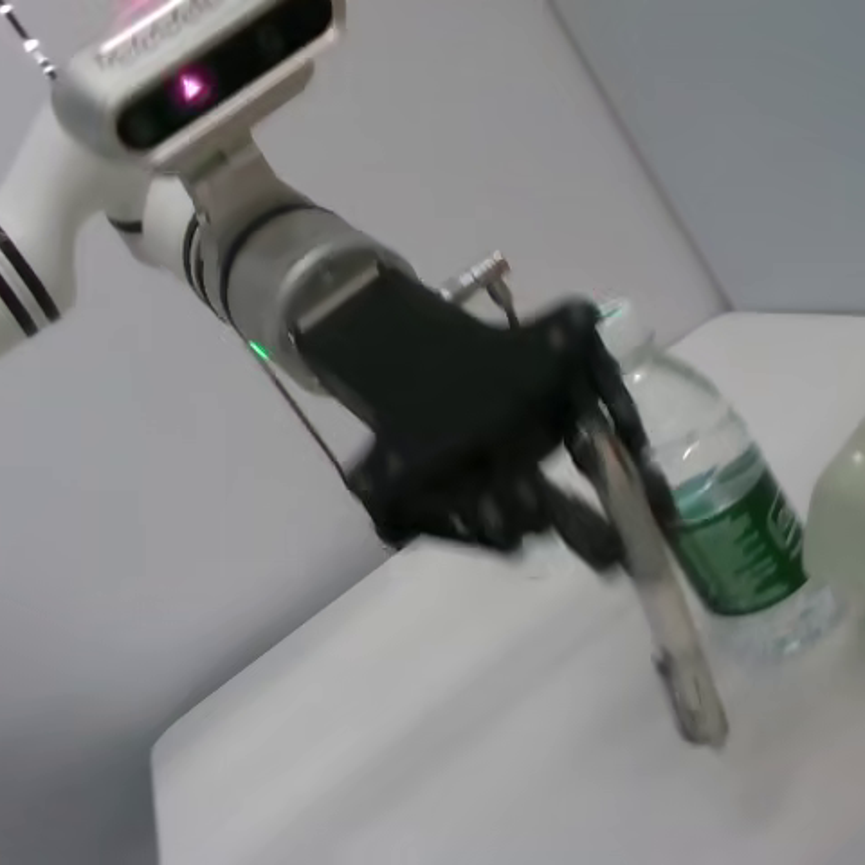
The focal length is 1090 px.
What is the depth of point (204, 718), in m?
0.83
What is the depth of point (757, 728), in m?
0.47
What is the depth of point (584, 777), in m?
0.51
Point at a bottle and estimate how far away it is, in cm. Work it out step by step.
Location: (737, 545)
Opposite edges: (618, 299), (790, 652)
Size in the image = √((790 − 618)² + (652 − 299)²) = 393 px
Actual size ≈ 18.0 cm
Distance = focal length × actual size ÷ size in the image = 1090 × 18.0 ÷ 393 = 49.9 cm
